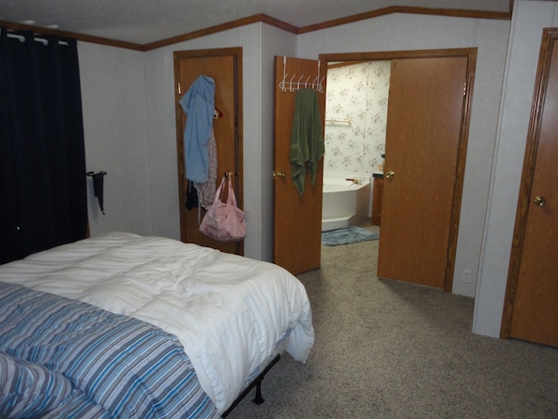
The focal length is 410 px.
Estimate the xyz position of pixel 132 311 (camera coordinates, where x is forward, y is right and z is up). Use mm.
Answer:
(1695, -597, -416)

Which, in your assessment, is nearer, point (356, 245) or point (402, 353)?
point (402, 353)

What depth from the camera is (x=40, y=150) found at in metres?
3.25

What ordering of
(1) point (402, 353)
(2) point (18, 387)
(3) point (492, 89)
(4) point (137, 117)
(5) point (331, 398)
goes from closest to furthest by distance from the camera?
(2) point (18, 387) < (5) point (331, 398) < (1) point (402, 353) < (3) point (492, 89) < (4) point (137, 117)

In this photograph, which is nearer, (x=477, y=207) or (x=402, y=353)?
(x=402, y=353)

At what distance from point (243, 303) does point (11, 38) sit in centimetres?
274

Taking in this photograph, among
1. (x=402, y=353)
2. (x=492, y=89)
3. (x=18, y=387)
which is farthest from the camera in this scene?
(x=492, y=89)

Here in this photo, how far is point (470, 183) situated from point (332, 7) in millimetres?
1810

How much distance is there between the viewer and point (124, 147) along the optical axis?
160 inches

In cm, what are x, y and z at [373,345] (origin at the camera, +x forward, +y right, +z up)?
(275, 63, -90)

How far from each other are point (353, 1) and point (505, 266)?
2.21 meters

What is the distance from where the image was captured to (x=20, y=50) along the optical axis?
3105 mm

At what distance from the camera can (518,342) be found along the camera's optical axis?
2.80 m

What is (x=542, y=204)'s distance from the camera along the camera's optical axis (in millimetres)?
2602

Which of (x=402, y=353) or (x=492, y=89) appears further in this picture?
(x=492, y=89)

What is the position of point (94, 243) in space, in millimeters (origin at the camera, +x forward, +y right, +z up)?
(2525, -1123, -208)

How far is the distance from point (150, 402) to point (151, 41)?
138 inches

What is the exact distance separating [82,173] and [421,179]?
295 cm

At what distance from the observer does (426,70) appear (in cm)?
344

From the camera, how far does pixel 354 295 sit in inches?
139

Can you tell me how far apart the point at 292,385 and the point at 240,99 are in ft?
7.73

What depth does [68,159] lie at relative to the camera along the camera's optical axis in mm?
3551

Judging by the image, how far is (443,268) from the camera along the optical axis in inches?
144
